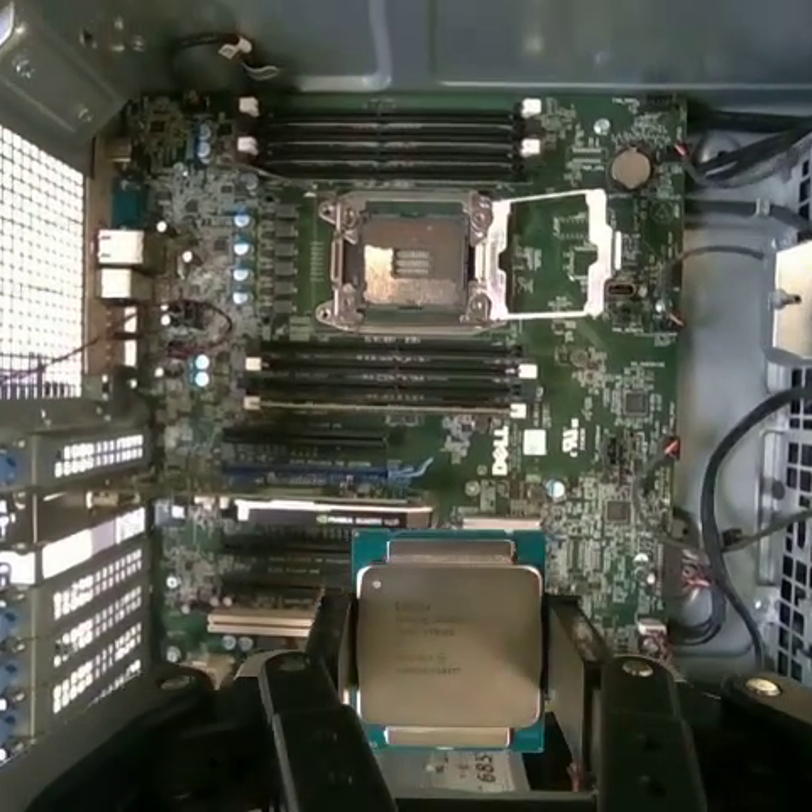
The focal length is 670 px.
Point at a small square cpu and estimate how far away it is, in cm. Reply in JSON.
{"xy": [450, 599], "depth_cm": 15.5}
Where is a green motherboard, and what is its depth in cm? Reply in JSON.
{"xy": [427, 283], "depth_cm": 36.1}
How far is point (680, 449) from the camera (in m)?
0.374
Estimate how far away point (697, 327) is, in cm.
37.2
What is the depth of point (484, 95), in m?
0.356
